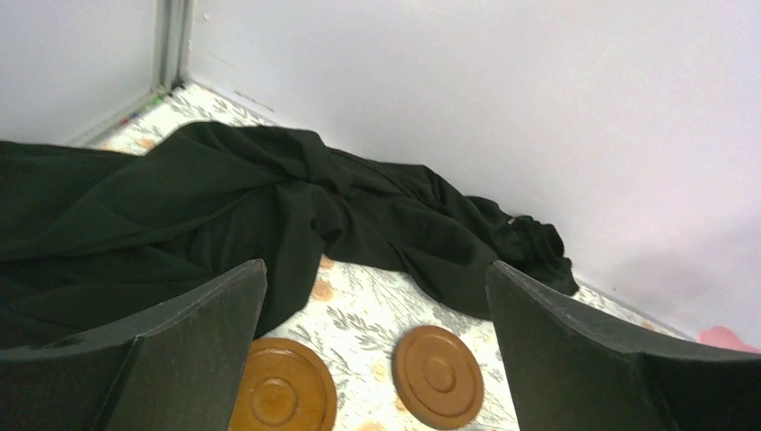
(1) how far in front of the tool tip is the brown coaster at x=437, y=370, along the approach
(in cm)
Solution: 6.0cm.
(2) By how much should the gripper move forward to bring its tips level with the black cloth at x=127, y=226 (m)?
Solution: 0.128m.
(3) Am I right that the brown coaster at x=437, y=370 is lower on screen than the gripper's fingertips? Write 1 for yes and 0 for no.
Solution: 1.
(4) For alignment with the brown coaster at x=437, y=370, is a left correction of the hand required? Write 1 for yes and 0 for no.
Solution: 0
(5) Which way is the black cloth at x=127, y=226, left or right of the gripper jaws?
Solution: Left.
